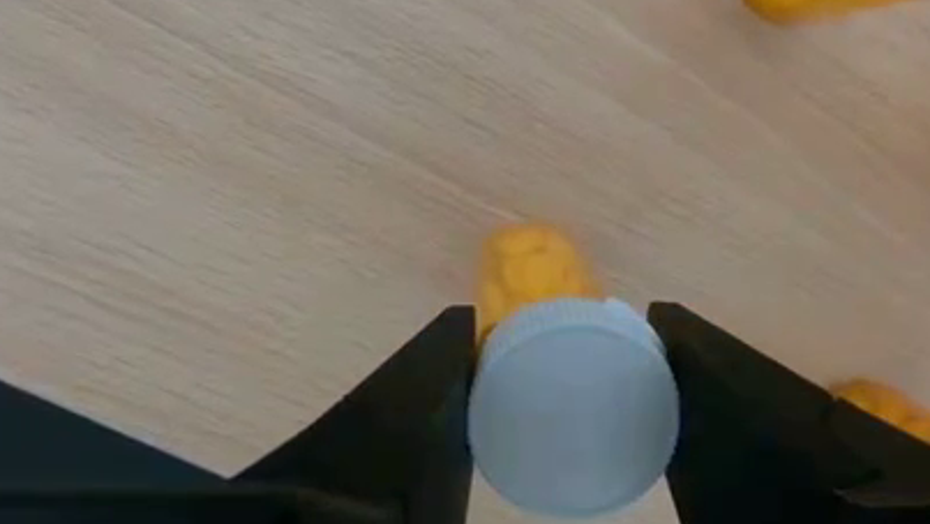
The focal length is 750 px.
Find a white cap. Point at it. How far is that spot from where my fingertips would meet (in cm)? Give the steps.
Where the fingertips would meet: at (560, 331), depth ~ 10.9 cm
White cap: at (571, 412), depth ~ 8.9 cm
Forward = object depth - fingertip depth = 8.9 - 10.9 = -2.0 cm
Right of the fingertips ~ -0.1 cm
Down from the fingertips ~ 0.6 cm
Straight-line distance = sqrt(forward**2 + right**2 + down**2) = sqrt((-2.0)**2 + (-0.1)**2 + 0.6**2) = 2.1 cm
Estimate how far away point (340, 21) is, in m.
0.15
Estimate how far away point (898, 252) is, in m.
0.16
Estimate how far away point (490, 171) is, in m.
0.16
